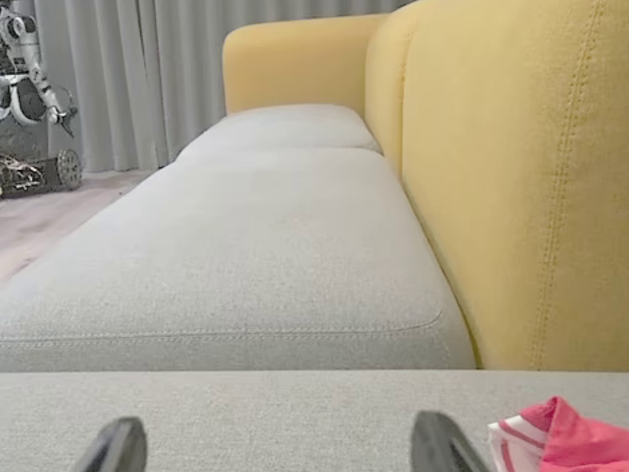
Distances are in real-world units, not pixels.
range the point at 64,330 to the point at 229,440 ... 14 inches
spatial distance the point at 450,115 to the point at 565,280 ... 16 inches
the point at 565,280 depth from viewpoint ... 23 inches
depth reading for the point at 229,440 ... 14 inches
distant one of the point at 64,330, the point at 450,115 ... the point at 450,115
